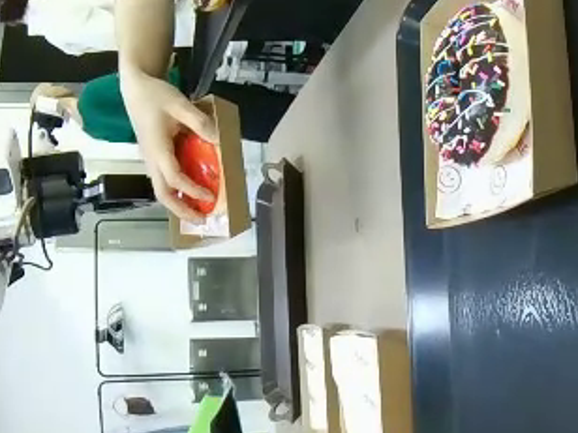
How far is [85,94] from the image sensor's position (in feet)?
9.346

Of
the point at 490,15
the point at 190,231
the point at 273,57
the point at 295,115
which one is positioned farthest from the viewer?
the point at 273,57

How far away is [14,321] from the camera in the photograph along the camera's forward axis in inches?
160.65

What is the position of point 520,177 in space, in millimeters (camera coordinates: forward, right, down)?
(318, 112, -19)

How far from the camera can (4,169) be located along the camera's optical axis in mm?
672

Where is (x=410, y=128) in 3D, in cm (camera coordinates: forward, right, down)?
(49.0, 8.8, -6.5)

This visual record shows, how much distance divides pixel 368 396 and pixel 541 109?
14.92 inches

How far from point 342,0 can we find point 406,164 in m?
2.382

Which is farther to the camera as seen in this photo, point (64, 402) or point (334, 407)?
point (64, 402)

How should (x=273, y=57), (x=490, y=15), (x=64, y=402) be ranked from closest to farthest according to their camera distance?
(x=490, y=15) → (x=273, y=57) → (x=64, y=402)

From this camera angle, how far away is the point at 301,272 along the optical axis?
37.66 inches

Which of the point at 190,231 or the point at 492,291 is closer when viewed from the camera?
the point at 492,291

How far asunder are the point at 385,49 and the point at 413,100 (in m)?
0.148

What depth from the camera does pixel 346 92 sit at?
75.5cm

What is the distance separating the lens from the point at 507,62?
12.76 inches

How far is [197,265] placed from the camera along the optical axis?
4378 mm

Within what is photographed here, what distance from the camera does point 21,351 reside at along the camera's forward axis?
4.055 meters

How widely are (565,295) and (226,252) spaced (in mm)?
4150

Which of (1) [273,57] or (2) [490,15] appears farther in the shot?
(1) [273,57]

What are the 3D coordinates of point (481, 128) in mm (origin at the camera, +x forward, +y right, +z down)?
(341, 99, -46)

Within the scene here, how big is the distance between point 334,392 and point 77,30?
199.1cm

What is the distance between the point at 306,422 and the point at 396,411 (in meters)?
0.376

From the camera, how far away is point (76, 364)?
4104mm
